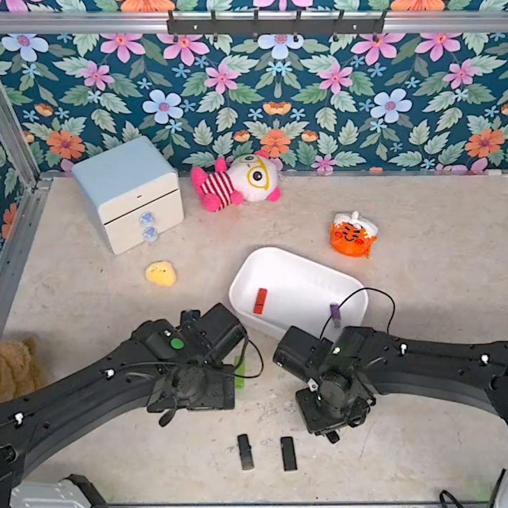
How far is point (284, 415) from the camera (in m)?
0.873
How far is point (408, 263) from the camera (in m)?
1.072
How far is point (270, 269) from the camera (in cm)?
101.1
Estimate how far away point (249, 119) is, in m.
1.155
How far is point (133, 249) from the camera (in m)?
1.089
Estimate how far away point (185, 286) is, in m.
1.035
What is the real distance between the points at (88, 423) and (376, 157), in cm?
94.1
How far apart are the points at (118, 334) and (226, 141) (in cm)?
50.3
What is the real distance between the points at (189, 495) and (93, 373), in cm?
39.6
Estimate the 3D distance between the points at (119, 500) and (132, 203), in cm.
50.9
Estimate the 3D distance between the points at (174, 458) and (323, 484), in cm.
24.2
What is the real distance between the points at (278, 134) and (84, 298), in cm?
55.7
